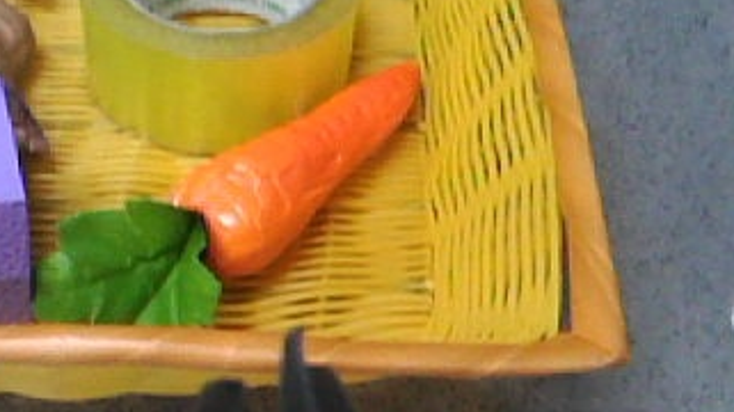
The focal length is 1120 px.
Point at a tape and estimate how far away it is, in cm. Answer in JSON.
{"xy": [197, 81], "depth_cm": 40.5}
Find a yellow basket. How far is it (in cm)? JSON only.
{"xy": [456, 259], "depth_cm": 37.9}
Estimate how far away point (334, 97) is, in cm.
41.6
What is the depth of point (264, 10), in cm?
48.9
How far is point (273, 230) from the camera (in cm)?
36.3
